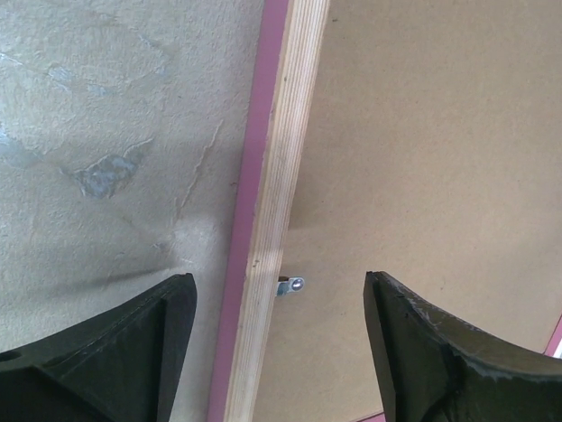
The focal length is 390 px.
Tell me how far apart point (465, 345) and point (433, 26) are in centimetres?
15.0

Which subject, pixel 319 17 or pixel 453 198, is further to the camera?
pixel 453 198

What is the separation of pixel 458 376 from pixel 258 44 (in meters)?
0.12

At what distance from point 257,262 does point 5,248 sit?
86mm

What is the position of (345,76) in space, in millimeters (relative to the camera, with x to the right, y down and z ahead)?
(27, -56, 162)

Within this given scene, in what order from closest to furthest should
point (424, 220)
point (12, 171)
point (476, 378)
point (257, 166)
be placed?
1. point (476, 378)
2. point (12, 171)
3. point (257, 166)
4. point (424, 220)

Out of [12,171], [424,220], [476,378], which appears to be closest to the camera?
[476,378]

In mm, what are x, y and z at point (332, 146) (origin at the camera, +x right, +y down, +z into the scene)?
(23, -28, 171)

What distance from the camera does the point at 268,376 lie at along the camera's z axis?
200 mm

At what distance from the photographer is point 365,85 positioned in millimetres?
168

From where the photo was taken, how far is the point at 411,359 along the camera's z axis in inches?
3.81

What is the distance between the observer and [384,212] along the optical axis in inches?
7.74

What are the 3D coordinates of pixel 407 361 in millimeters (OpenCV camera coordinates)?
(34, 40, 100)

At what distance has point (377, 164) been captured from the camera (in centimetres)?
18.5

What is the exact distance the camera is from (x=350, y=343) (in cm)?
22.4

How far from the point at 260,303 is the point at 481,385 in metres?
0.12

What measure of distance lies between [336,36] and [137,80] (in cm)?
7.8

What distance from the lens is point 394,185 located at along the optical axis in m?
0.19

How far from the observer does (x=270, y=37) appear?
0.456ft

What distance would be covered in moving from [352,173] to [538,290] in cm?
23.9

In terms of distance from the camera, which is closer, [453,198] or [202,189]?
[202,189]

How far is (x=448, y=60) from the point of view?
18.2 cm

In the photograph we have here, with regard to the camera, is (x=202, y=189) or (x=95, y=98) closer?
(x=95, y=98)
